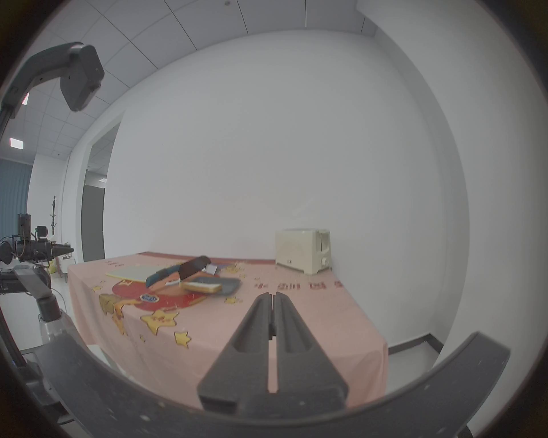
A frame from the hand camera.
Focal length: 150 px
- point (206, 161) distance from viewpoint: 805 mm.
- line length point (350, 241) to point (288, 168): 504 mm.
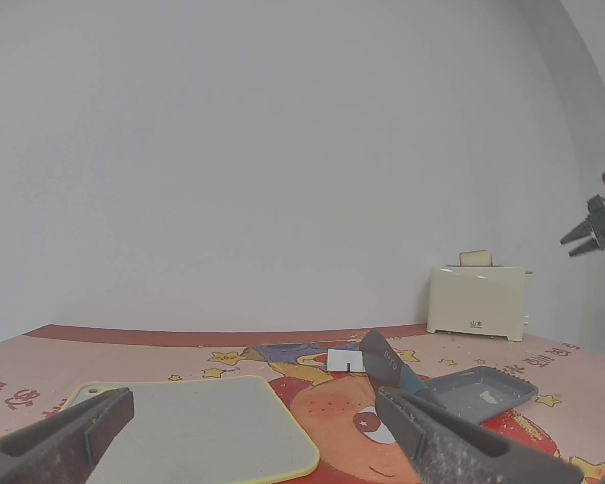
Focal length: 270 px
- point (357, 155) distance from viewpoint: 688 mm.
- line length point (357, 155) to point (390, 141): 113 mm.
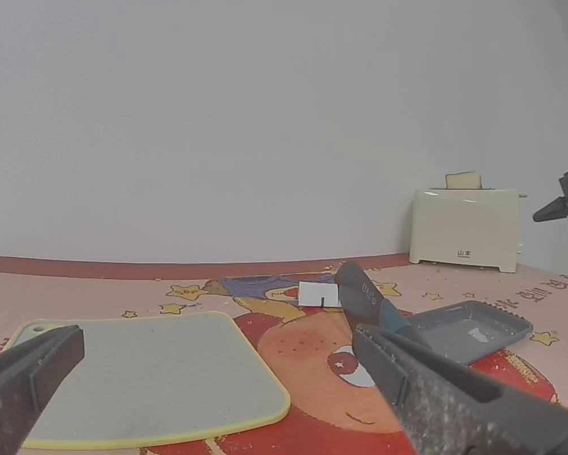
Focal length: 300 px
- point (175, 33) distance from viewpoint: 518 mm.
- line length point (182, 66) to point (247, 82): 145 mm.
